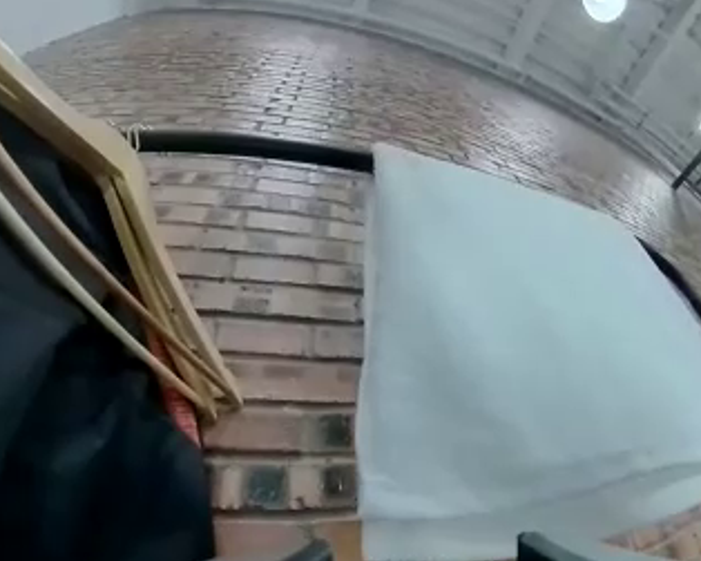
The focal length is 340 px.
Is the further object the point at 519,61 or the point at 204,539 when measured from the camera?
the point at 519,61

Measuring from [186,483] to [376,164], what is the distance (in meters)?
0.329

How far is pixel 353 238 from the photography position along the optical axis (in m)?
0.601

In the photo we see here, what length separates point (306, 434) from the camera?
0.337 meters

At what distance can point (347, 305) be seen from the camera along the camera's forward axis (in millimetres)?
483

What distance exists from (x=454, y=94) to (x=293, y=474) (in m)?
2.008

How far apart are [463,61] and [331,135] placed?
3.543m

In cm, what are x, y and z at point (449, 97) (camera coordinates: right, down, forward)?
(47.2, -97.4, 168.2)

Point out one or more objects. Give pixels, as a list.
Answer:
- cloth [516,365]

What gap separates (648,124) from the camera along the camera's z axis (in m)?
3.890

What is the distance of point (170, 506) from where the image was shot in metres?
0.202

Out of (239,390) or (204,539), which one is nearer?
(204,539)

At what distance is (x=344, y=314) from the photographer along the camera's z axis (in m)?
0.470

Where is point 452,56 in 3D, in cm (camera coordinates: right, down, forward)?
(97.4, -248.5, 341.6)

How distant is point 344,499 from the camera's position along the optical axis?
0.290 m

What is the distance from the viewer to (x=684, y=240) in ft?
4.557

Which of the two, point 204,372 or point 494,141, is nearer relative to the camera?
point 204,372

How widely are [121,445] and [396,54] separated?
287.3 centimetres
